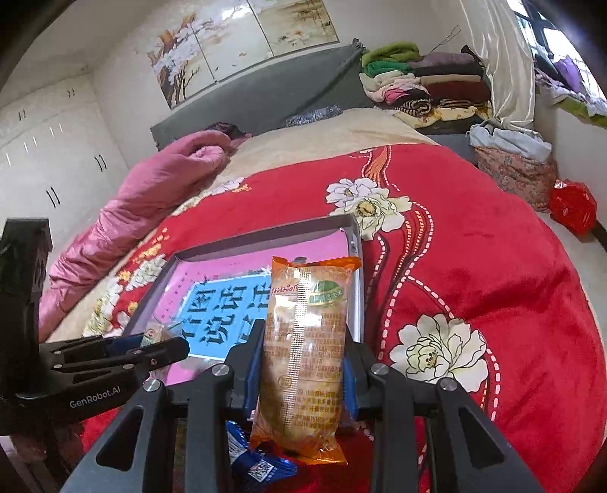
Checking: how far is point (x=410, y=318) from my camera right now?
about 0.177 m
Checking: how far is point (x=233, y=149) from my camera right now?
about 1.440 m
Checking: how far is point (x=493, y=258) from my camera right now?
about 0.166 m
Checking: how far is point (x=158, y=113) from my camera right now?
about 1.763 m
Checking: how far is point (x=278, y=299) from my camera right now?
about 0.105 m
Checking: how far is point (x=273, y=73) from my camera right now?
about 1.484 m
